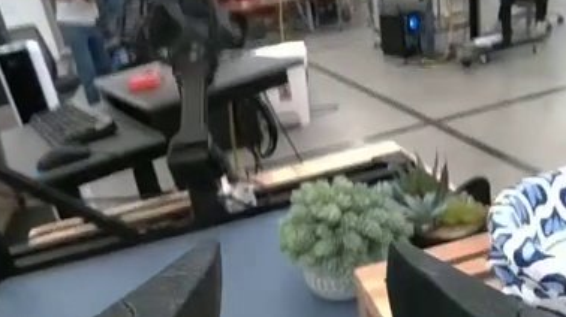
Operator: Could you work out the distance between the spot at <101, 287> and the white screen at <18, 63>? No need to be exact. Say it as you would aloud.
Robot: One hundred seventy-nine centimetres.
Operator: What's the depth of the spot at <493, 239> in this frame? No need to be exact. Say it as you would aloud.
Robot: Twenty-seven centimetres.
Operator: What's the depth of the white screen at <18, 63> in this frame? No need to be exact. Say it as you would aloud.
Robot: Two hundred sixteen centimetres.
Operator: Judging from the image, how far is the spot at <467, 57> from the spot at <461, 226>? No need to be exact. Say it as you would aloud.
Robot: Four hundred seventy centimetres.
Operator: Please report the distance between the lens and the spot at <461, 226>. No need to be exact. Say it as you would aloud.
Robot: Sixty-one centimetres.
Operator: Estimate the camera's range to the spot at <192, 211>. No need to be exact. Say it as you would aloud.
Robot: Eighty-nine centimetres.
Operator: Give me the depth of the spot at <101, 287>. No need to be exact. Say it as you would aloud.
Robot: Seventy-seven centimetres.
